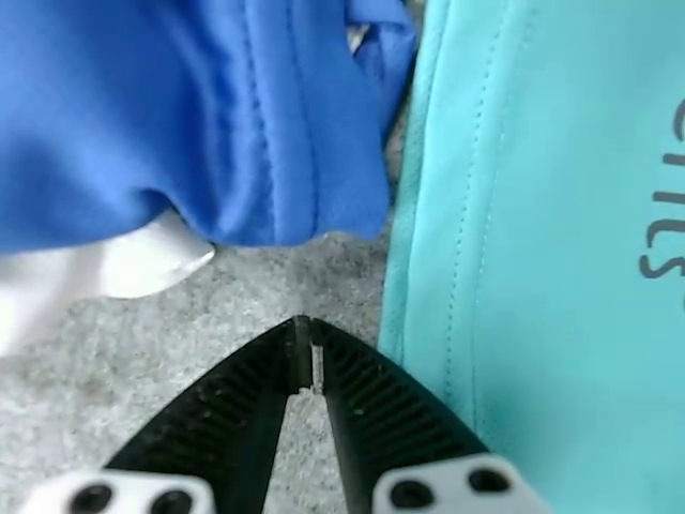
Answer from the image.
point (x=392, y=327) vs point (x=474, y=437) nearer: point (x=474, y=437)
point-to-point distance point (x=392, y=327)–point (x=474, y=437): 38 millimeters
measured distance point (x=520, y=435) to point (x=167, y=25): 119 millimeters
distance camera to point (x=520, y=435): 123 millimeters
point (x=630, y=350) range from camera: 121 millimeters
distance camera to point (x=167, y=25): 76 millimeters
